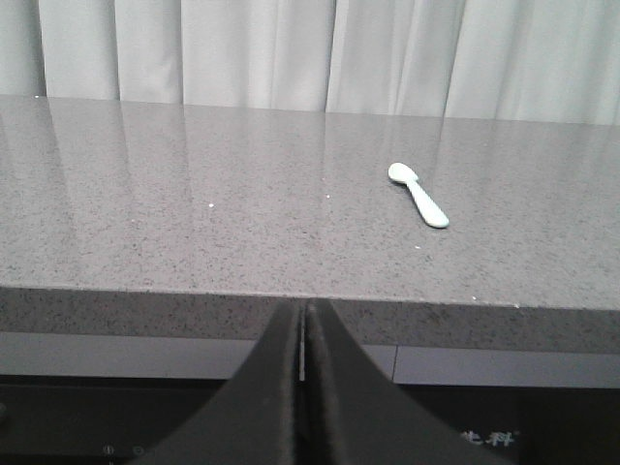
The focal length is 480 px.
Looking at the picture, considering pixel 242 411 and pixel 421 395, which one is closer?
pixel 242 411

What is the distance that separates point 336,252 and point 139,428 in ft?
0.703

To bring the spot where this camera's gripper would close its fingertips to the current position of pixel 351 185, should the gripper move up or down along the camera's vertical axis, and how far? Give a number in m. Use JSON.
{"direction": "up", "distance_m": 0.061}

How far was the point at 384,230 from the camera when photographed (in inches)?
17.37

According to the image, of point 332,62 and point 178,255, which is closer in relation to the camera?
point 178,255

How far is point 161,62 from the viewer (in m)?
0.886

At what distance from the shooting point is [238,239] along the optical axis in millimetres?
410

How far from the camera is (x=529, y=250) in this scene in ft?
1.376

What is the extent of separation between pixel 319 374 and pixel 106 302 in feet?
0.937

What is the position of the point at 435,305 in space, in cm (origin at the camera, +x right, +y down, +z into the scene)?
(9.6, 6.6, 34.1)

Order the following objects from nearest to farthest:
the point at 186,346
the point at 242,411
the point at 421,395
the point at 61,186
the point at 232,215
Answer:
the point at 242,411, the point at 186,346, the point at 421,395, the point at 232,215, the point at 61,186

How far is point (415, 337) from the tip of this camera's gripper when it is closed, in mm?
252

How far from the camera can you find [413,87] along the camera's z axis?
35.69 inches

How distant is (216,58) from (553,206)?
62.8cm

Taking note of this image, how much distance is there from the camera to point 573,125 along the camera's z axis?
906 millimetres

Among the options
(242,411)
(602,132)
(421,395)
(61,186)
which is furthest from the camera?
(602,132)

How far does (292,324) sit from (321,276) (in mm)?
260

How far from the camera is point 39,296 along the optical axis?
0.336 metres

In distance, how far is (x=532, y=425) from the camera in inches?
15.93

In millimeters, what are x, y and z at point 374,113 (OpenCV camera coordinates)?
(145, -191, 929)

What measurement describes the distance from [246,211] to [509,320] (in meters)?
0.245

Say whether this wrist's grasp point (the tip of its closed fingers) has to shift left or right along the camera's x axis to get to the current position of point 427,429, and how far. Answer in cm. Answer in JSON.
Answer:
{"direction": "right", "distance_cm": 1.7}

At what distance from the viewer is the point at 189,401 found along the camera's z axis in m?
0.383

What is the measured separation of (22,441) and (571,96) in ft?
3.279

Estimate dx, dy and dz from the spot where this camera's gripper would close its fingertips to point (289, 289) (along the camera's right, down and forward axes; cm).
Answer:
(-0.8, 2.5, 22.2)

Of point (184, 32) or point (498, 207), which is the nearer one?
point (498, 207)

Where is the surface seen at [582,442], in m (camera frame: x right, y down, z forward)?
(0.242, 0.197, 0.414)
